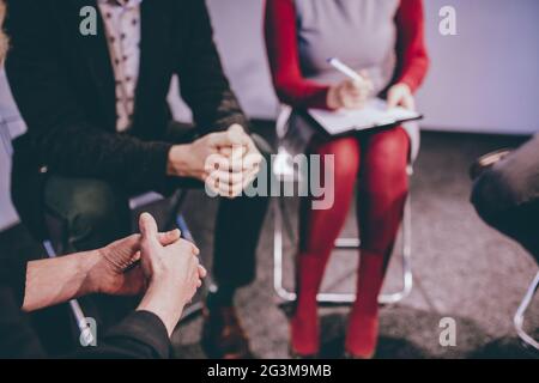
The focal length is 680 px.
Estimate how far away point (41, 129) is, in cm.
150.8
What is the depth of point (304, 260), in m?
1.664
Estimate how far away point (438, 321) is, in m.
1.843
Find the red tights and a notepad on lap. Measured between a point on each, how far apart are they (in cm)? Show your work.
Red tights: pixel (373, 233), depth ≈ 164.3 cm
Notepad on lap: pixel (362, 117), depth ≈ 160.2 cm
Gap across the image ≈ 28.0 cm
Depth gap = 164.3 - 160.2 = 4.1 cm
Straight-line distance = √(gap across the image² + depth gap²) = √(28.0² + 4.1²) = 28.3 cm
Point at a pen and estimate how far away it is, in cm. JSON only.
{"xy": [345, 70], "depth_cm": 159.3}
